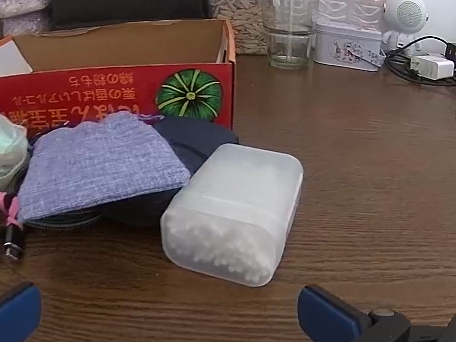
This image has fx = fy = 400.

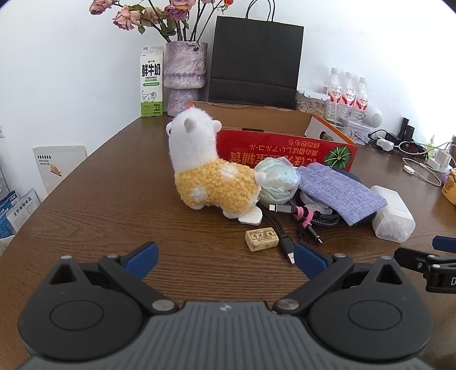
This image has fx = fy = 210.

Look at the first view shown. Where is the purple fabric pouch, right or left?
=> left
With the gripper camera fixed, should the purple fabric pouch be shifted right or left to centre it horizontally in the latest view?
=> left
